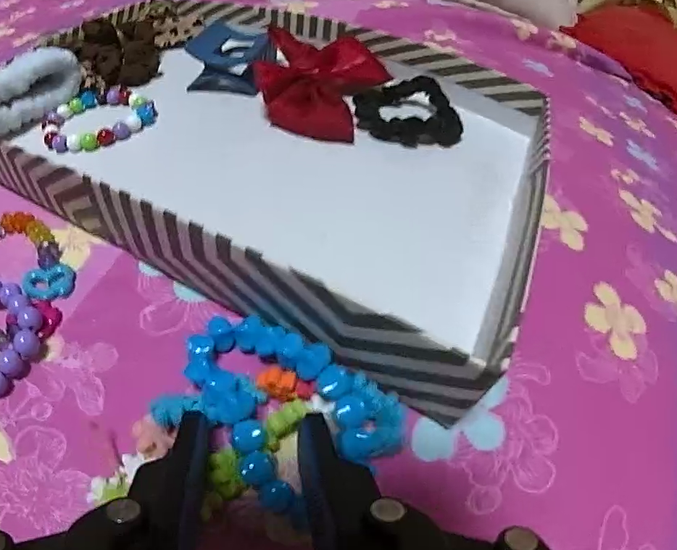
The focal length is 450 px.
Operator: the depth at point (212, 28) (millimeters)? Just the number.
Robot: 265
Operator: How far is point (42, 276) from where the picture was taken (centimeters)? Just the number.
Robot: 14.6
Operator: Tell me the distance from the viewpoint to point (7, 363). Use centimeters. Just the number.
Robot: 11.6
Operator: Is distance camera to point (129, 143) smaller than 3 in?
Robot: nope
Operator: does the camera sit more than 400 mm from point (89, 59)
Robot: nope
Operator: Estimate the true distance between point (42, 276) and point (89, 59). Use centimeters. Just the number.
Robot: 19.2
